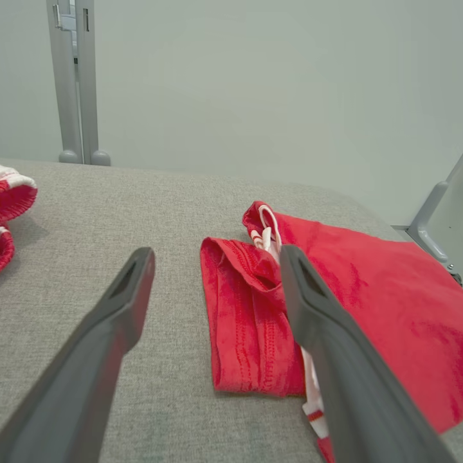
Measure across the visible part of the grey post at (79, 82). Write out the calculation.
True span ~ 6.6 cm
Endpoints: (54, 84), (96, 81)
Span in the image = sqrt((96 - 54)**2 + (84 - 81)**2) = 42 px
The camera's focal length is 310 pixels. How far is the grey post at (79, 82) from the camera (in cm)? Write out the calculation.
Distance from the camera = focal length * true span / span in the image = 310 * 6.6 / 42 = 48.7 cm
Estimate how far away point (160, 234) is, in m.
0.272
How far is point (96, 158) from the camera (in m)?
0.604
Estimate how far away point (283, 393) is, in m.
0.170
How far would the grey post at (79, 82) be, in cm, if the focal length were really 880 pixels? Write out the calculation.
Distance from the camera = focal length * true span / span in the image = 880 * 6.6 / 42 = 138.3 cm
